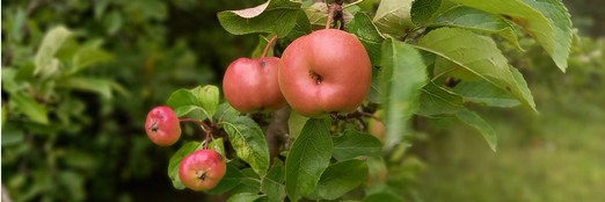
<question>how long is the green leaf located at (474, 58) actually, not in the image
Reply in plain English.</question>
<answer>Roughly 86 millimeters.</answer>
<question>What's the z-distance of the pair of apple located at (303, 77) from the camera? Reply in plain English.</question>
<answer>Depth: 713 millimeters.</answer>
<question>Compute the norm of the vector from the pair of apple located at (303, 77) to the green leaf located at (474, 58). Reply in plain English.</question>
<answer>That's roughly 118 millimeters.</answer>
